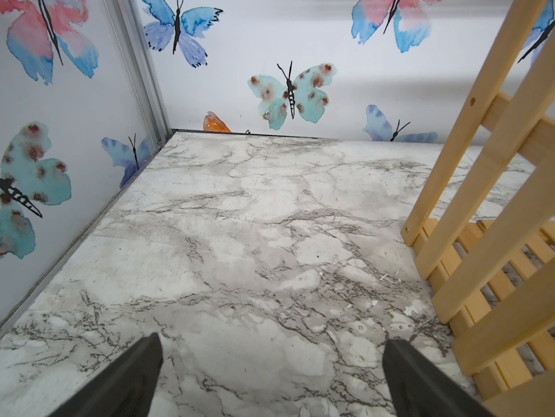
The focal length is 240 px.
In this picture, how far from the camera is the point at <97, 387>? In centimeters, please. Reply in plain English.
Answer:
In camera coordinates, the point at <97, 387> has a depth of 6.5 cm.
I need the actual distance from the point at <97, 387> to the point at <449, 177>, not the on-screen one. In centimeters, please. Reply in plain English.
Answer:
The point at <449, 177> lies at a distance from the point at <97, 387> of about 25.5 cm.
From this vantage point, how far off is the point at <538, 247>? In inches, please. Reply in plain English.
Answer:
The z-distance from the camera to the point at <538, 247> is 9.6 in.
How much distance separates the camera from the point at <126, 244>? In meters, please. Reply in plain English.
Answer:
The point at <126, 244> lies at roughly 0.256 m from the camera.
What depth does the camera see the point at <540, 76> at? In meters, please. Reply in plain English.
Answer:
The camera is separated from the point at <540, 76> by 0.135 m.
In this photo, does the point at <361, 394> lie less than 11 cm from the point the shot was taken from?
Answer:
no
